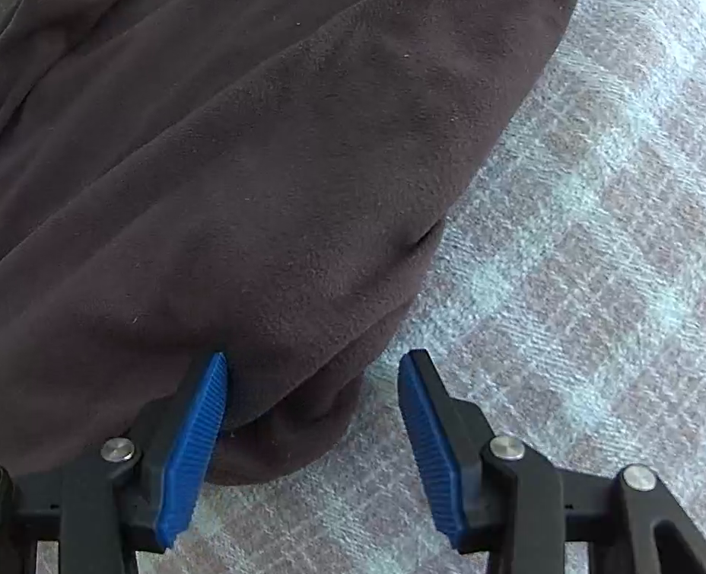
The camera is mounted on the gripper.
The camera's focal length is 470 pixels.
**Question:** Estimate the distance from the camera to point (312,129). Answer in a sentence.
**Answer:** The z-distance from the camera to point (312,129) is 14.7cm.

**Question:** Estimate the distance from the camera to point (58,148). Answer in a sentence.
**Answer:** The z-distance from the camera to point (58,148) is 17.3cm.

**Question:** Estimate the distance from the camera to point (378,190). Answer in a sentence.
**Answer:** The z-distance from the camera to point (378,190) is 13.3cm.

**Question:** Estimate the distance from the camera to point (87,310). Answer in a sentence.
**Answer:** The z-distance from the camera to point (87,310) is 14.6cm.

**Question:** Estimate the distance from the camera to point (289,389). Answer in a sentence.
**Answer:** The z-distance from the camera to point (289,389) is 12.9cm.

